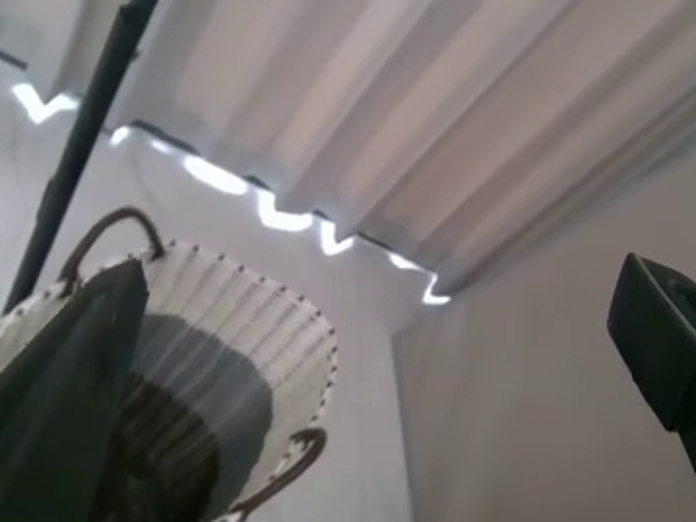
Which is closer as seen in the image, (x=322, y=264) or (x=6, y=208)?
(x=6, y=208)

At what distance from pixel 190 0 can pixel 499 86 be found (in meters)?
0.655

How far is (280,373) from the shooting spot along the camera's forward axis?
96.4 cm

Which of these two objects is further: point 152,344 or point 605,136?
point 605,136

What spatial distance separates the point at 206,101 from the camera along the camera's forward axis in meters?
1.415

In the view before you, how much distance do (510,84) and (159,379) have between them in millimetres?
937

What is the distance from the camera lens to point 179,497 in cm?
96.7

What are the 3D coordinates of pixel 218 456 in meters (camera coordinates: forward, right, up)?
(0.997, -0.209, -0.316)

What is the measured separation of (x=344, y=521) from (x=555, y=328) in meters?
0.589

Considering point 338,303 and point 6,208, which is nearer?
point 6,208

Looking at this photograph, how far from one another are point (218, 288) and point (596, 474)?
2.453 feet

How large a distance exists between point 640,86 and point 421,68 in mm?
467

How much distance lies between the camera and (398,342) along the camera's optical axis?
1642 millimetres

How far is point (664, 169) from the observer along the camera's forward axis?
1290 millimetres

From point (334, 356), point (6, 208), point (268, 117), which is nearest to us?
point (334, 356)

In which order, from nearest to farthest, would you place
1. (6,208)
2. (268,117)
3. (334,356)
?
(334,356), (6,208), (268,117)

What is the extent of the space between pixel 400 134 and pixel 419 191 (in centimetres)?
18.3

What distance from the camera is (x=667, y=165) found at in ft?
4.222

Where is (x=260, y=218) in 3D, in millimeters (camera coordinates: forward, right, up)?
(1558, -215, 104)

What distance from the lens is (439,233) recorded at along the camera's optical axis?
1.700m

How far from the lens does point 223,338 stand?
953mm

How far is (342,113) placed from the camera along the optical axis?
1.407 meters

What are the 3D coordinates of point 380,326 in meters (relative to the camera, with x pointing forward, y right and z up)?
(1.620, 0.084, -0.170)
